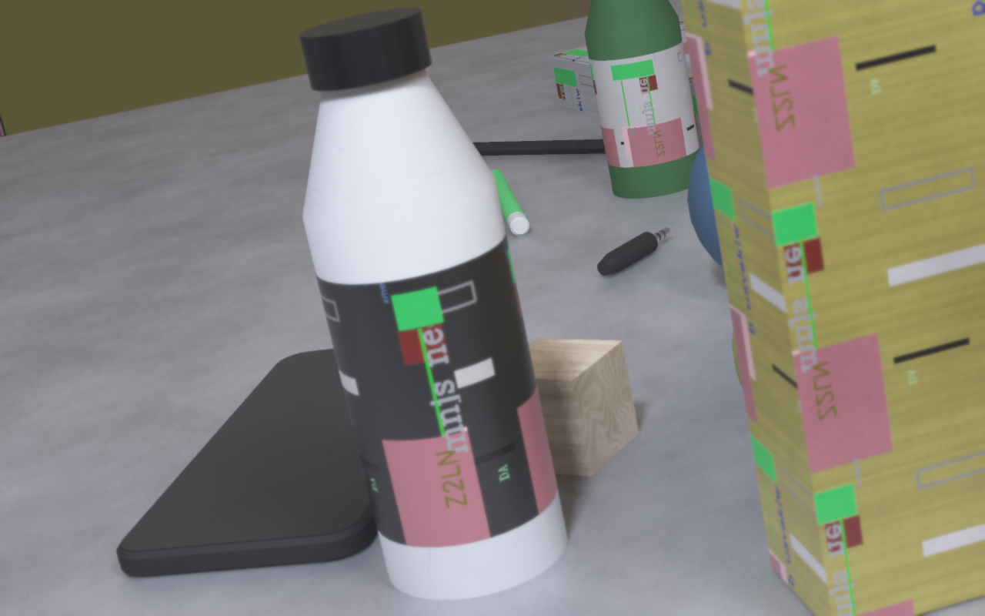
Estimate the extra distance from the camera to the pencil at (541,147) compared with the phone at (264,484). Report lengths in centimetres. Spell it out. thirty-eight centimetres
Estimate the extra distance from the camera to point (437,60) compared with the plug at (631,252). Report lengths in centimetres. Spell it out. sixty centimetres
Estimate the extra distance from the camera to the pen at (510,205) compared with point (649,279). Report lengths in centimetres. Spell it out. twelve centimetres
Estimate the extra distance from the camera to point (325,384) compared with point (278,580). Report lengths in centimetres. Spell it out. twelve centimetres
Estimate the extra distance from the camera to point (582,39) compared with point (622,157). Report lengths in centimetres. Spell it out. forty-six centimetres
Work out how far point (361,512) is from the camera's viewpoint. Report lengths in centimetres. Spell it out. forty-six centimetres
